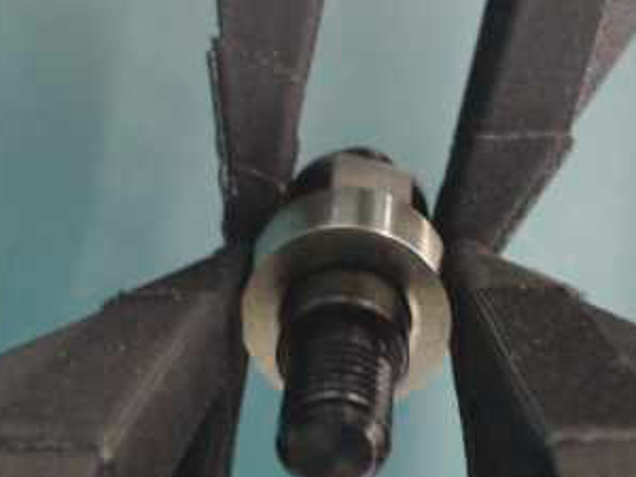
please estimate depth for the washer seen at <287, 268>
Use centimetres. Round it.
16 centimetres
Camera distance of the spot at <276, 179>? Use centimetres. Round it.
17 centimetres
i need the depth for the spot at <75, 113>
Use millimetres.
308 millimetres
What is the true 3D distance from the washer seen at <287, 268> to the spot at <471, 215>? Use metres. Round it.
0.03 metres
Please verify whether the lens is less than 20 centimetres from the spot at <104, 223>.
no
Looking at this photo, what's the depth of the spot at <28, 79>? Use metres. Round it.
0.31 metres
